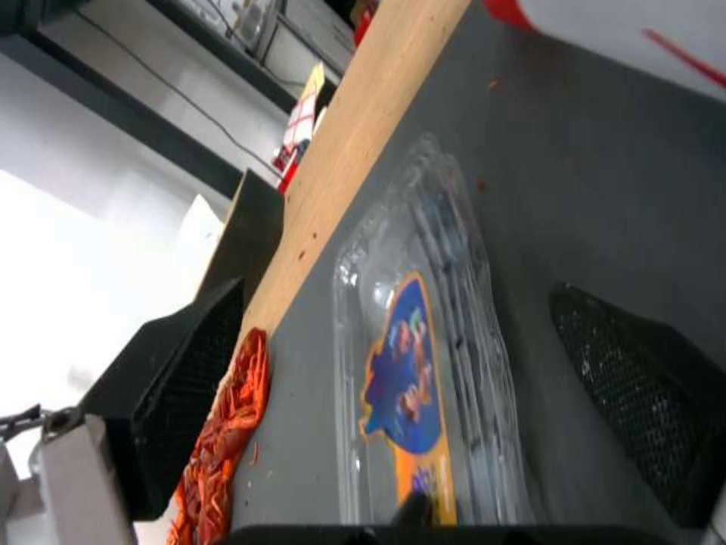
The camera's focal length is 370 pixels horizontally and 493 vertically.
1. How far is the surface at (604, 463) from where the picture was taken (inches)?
approximately 5.0 inches
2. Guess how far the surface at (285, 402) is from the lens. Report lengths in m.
approximately 0.374 meters
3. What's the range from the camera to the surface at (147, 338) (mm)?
approximately 87 millimeters
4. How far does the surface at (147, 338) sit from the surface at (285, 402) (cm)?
approximately 30.1 centimeters
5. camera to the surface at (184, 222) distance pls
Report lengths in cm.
approximately 74.7 centimeters
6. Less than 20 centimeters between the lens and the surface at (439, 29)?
no
